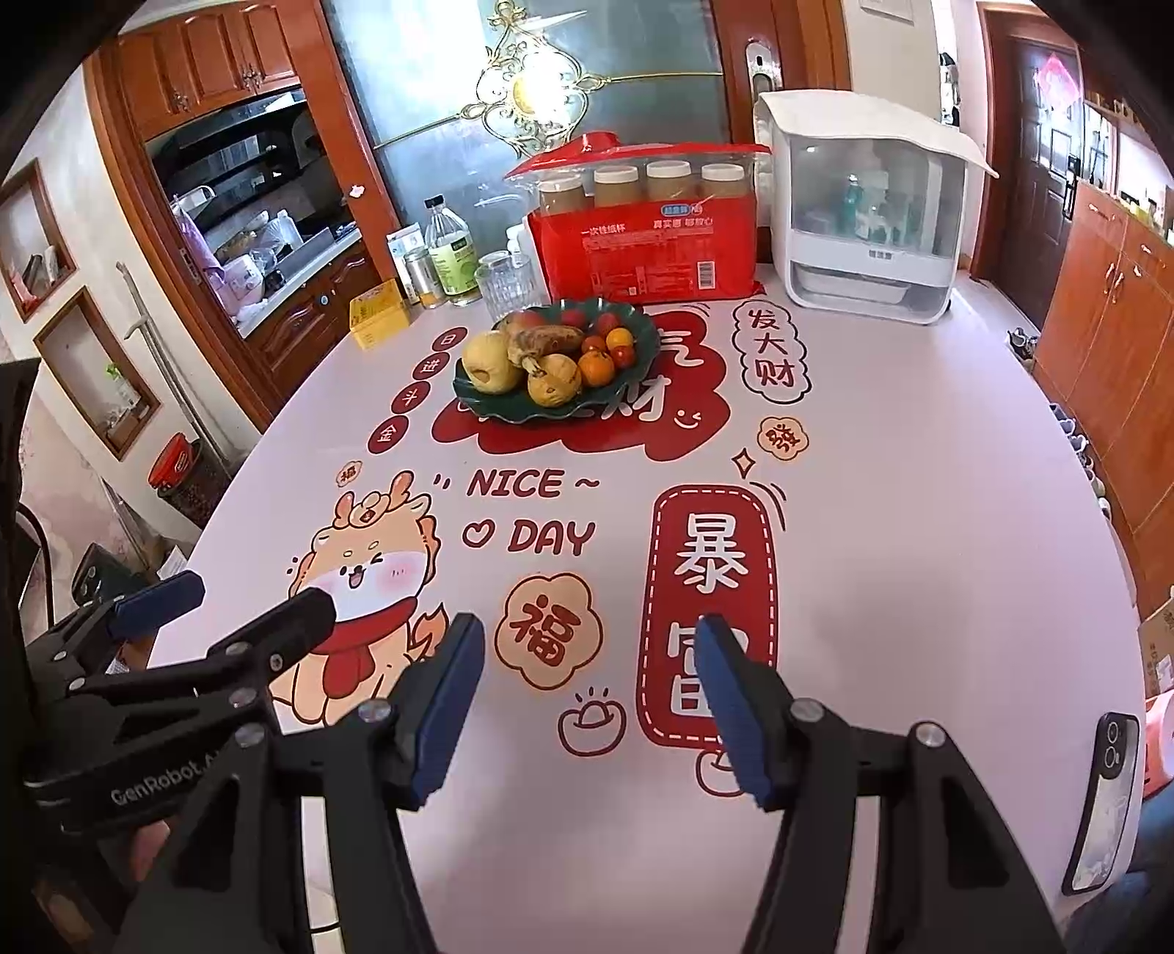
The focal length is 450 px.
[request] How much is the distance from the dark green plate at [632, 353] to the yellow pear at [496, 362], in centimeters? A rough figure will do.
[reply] The distance is about 14 cm.
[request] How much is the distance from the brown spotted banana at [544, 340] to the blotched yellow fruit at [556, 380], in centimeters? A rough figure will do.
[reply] The distance is about 5 cm.
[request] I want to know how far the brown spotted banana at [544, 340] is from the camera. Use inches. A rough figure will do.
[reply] Looks like 17 in.
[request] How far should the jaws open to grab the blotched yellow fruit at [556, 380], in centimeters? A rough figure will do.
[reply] About 5 cm, judging by the image.
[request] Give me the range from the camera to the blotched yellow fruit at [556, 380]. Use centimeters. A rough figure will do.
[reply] Somewhere near 42 cm.
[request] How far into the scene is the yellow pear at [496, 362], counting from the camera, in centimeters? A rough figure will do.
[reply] It's 44 cm away.
